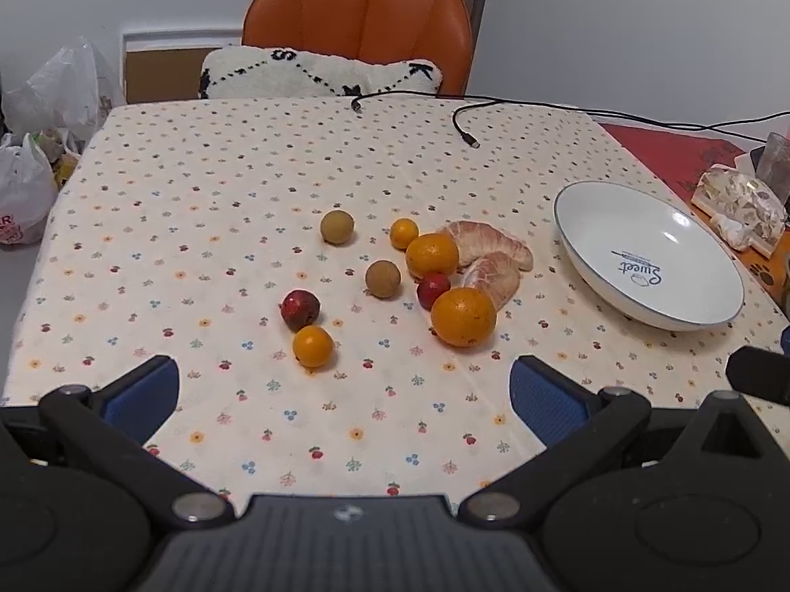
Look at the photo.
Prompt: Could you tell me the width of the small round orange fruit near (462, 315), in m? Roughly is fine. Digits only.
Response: 0.04

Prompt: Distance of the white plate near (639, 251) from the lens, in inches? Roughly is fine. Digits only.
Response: 17

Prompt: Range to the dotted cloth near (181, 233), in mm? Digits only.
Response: 393

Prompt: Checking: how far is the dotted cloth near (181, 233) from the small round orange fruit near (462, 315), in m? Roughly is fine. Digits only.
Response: 0.23

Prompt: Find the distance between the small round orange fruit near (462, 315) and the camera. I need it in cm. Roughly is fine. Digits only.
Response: 31

